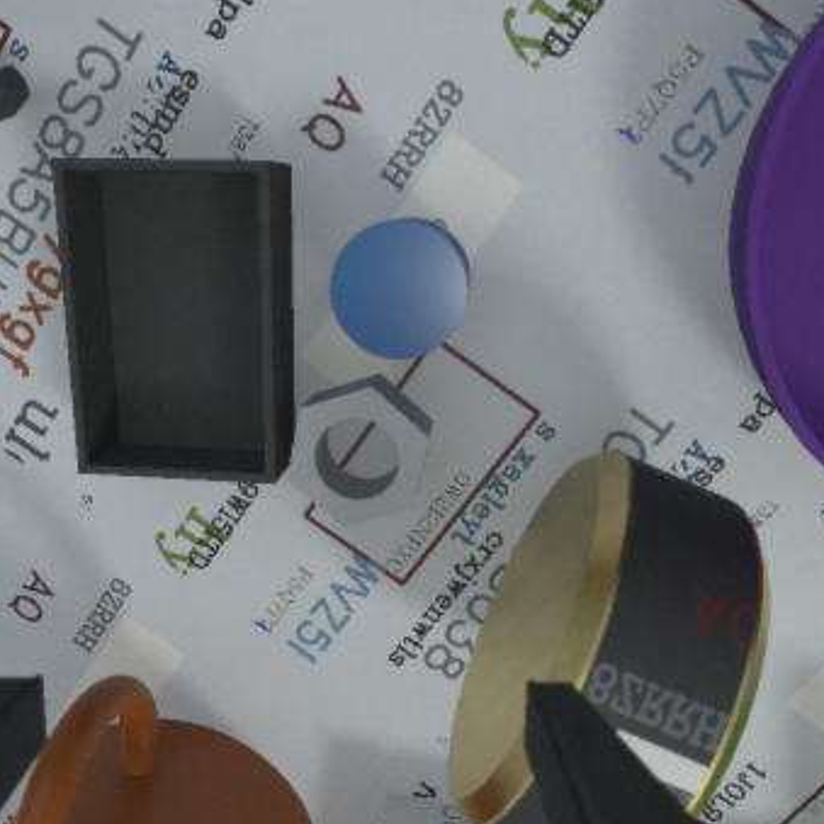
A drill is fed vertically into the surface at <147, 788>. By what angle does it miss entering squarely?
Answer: 90 deg
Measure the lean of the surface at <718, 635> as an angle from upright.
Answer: 51 deg
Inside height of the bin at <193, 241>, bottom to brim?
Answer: 20 mm
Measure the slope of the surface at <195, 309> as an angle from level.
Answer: 0 deg
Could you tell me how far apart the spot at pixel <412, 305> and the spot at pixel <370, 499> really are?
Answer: 52 mm
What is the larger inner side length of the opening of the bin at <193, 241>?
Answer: 70 mm
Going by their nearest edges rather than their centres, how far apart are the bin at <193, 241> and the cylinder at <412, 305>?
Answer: 15 mm
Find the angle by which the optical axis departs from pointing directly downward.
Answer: 15 deg
